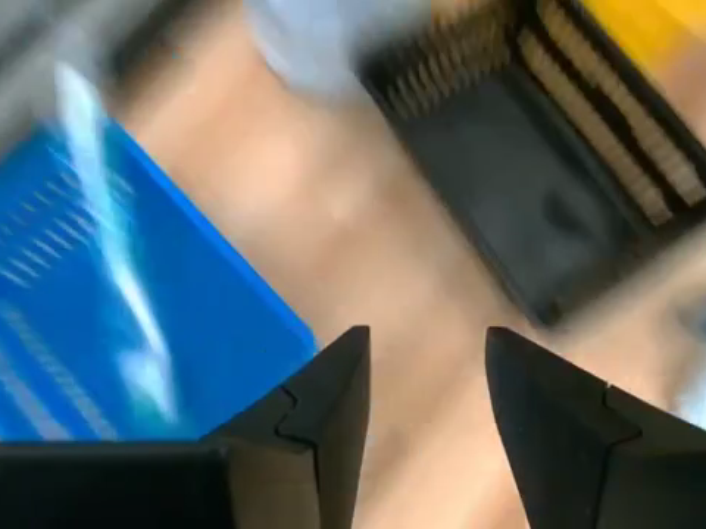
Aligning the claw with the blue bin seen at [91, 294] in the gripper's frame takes 15.9 centimeters to the left and 3.8 centimeters down.
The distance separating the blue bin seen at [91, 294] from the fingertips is 20.4 centimeters.
